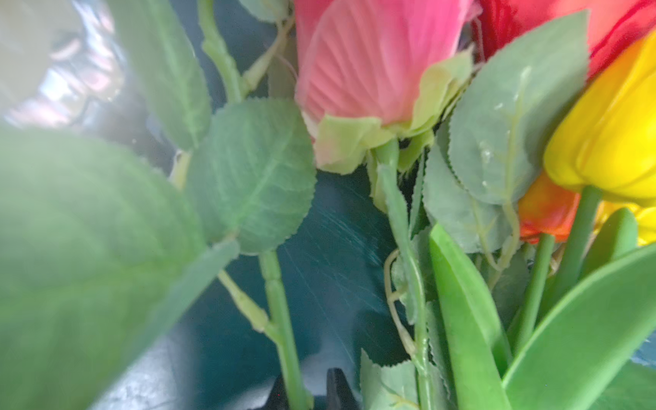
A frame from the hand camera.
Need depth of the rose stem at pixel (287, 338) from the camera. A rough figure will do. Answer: 0.09 meters
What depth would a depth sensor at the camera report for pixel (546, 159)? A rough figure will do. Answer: 0.10 meters
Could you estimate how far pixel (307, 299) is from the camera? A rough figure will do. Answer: 0.10 meters
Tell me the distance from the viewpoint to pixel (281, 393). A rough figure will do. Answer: 0.08 meters
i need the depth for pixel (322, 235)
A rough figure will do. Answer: 0.11 meters
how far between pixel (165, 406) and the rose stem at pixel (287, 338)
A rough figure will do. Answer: 0.05 meters
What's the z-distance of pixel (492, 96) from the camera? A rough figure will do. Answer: 0.09 meters
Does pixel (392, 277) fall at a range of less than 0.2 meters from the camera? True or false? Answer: True
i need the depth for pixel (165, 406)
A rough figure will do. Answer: 0.08 meters
